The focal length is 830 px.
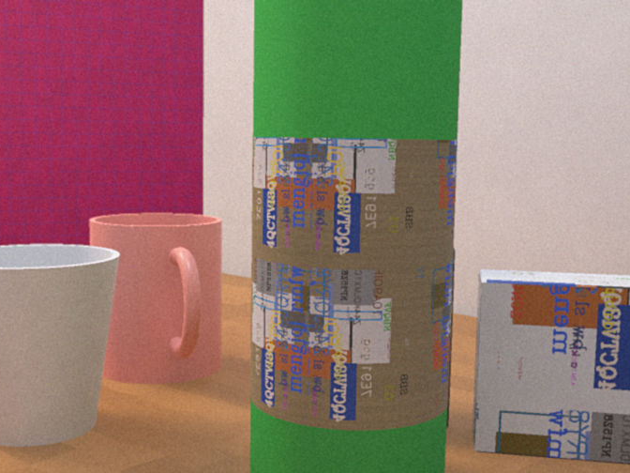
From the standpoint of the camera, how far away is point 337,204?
320 mm

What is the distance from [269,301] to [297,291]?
0.02m

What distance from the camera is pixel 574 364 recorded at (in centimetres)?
40.6

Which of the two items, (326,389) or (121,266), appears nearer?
(326,389)

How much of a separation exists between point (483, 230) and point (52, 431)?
0.44 m

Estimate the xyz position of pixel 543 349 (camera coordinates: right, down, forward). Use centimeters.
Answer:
(11.1, 5.5, 40.7)

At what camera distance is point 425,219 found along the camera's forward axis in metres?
0.33

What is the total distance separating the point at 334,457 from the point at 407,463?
1.21 inches

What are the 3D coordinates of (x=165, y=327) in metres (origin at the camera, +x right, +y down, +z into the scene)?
(-0.094, 0.057, 0.517)

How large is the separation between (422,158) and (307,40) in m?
0.06

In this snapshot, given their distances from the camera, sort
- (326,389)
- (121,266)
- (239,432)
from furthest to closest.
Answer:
(121,266), (239,432), (326,389)

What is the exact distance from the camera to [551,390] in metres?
0.41

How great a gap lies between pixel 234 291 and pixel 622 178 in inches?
15.09

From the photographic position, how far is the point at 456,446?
42.6cm

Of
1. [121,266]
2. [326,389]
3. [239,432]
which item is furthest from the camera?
[121,266]

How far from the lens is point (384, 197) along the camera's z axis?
0.32m

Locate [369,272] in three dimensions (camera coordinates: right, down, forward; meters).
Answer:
(0.021, 0.014, 0.323)

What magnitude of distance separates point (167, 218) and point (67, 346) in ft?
0.65

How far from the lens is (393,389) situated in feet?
1.09

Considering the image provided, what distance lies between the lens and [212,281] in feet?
1.76

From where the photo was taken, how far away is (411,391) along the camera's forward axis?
0.34m
